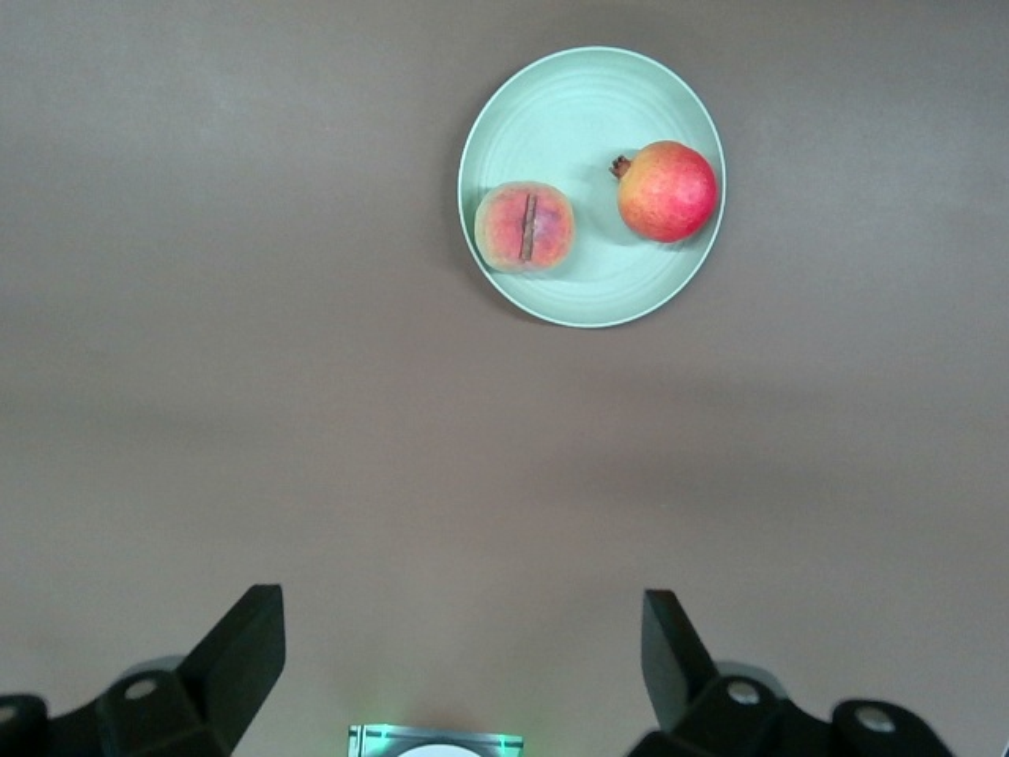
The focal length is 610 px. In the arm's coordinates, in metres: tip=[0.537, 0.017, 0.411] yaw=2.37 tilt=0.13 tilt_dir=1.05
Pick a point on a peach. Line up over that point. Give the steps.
Peach: pixel (524, 224)
Going straight down, the gripper lands at: (478, 341)
Error right in the picture ≈ 0.036 m
Error up in the picture ≈ 0.102 m
Picture right, in the arm's axes = (cos(yaw), sin(yaw)) = (cos(2.37), sin(2.37)) = (-0.717, 0.697)
Picture up, in the arm's axes = (-sin(yaw), cos(yaw)) = (-0.697, -0.717)
Move = error right · picture right + error up · picture up = 0.036 · (-0.717, 0.697) + 0.102 · (-0.697, -0.717) = (-0.097, -0.048) m
New position = tip + move = (0.537, 0.017) + (-0.097, -0.048) = (0.440, -0.031) m
Length of the move = √((-0.097)² + (-0.048)²) = 0.108 m
Lined up before moving (within 0.02 m)? 0.108 ≥ 0.02, so no
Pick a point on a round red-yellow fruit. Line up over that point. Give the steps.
Round red-yellow fruit: pixel (667, 193)
Going straight down, the gripper lands at: (478, 341)
Error right in the picture ≈ 0.150 m
Error up in the picture ≈ 0.125 m
Picture right, in the arm's axes = (cos(yaw), sin(yaw)) = (cos(2.37), sin(2.37)) = (-0.717, 0.697)
Picture up, in the arm's axes = (-sin(yaw), cos(yaw)) = (-0.697, -0.717)
Move = error right · picture right + error up · picture up = 0.150 · (-0.717, 0.697) + 0.125 · (-0.697, -0.717) = (-0.195, 0.015) m
New position = tip + move = (0.537, 0.017) + (-0.195, 0.015) = (0.342, 0.032) m
Length of the move = √((-0.195)² + 0.015²) = 0.196 m
Lined up before moving (within 0.02 m)? 0.196 ≥ 0.02, so no
